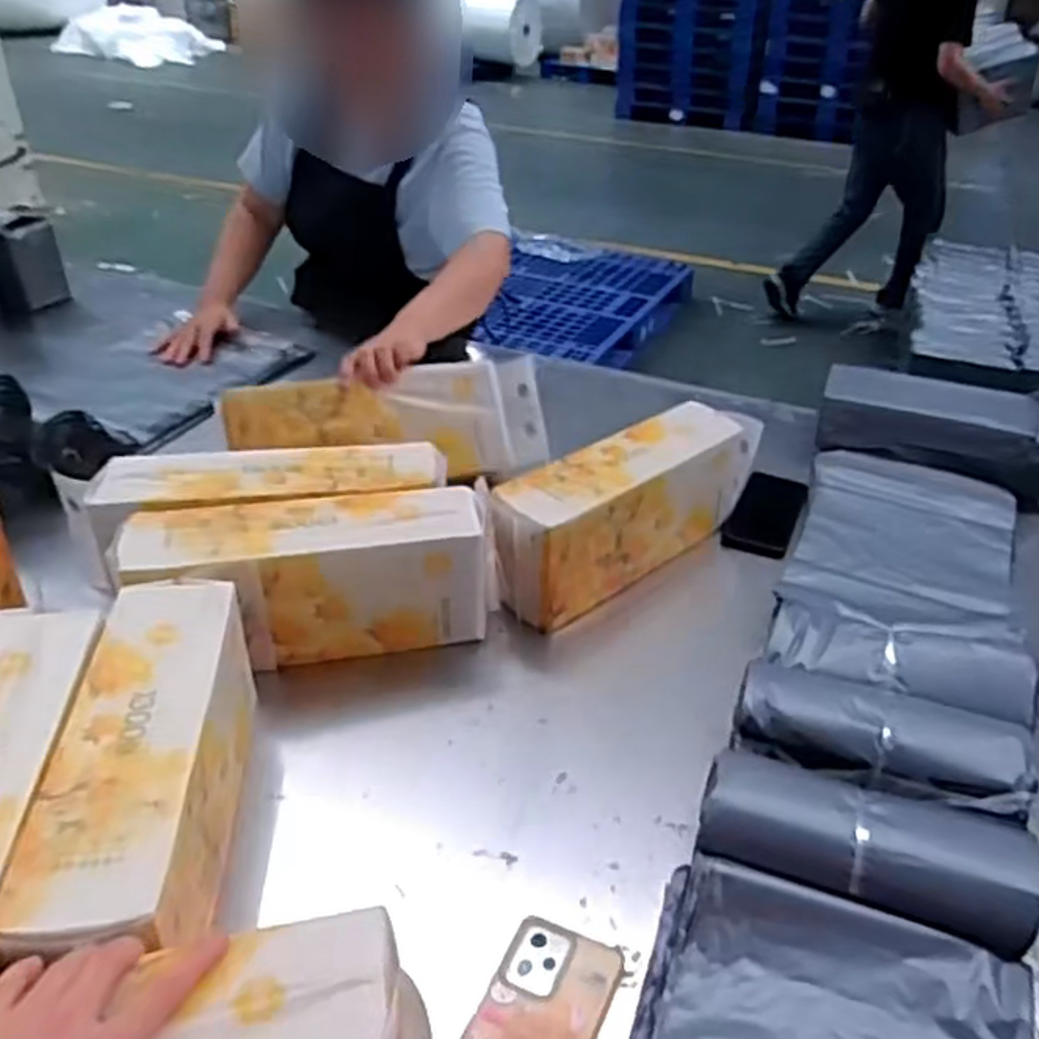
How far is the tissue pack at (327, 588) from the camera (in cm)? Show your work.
Opposite edges: (119, 584), (493, 554)
Real size parallel to the image plane ≈ 35.1 cm
Size in pixels = √((493 - 119)² + (584 - 554)²) = 375 px
Focal length ≈ 930 px
Distance from the camera = focal length · real size / size in pixels = 930 · 35.1 / 375 = 87.0 cm
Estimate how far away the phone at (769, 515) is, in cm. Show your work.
Opposite edges: (777, 476), (747, 553)
Real size parallel to the image plane ≈ 10.1 cm
Size in pixels = √((777 - 747)² + (553 - 476)²) = 83 px
Distance from the camera = focal length · real size / size in pixels = 930 · 10.1 / 83 = 113.2 cm
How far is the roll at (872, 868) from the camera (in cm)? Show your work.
Opposite edges: (707, 785), (1038, 903)
Real size parallel to the image plane ≈ 26.6 cm
Size in pixels = √((1038 - 707)² + (903 - 785)²) = 351 px
Distance from the camera = focal length · real size / size in pixels = 930 · 26.6 / 351 = 70.5 cm
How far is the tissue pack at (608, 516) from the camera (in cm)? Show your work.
Opposite edges: (497, 561), (759, 445)
Real size parallel to the image plane ≈ 31.3 cm
Size in pixels = √((759 - 497)² + (561 - 445)²) = 287 px
Distance from the camera = focal length · real size / size in pixels = 930 · 31.3 / 287 = 101.4 cm
